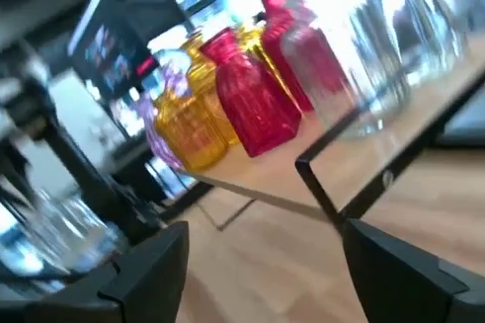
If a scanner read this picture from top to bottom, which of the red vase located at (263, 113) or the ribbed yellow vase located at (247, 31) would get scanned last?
The red vase.
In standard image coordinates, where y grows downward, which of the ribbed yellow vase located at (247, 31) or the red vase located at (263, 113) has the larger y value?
The red vase.
